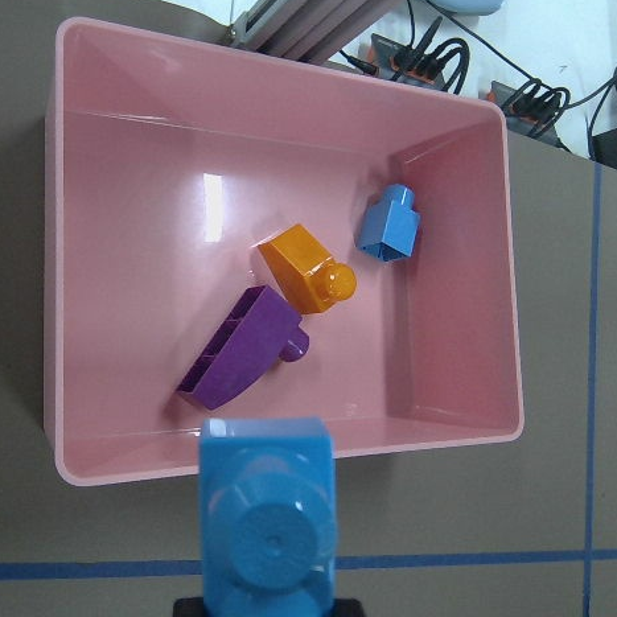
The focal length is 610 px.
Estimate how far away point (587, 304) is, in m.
0.628
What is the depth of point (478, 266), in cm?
46.7
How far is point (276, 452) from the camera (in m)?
0.153
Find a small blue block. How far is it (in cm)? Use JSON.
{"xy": [267, 488], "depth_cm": 14.2}
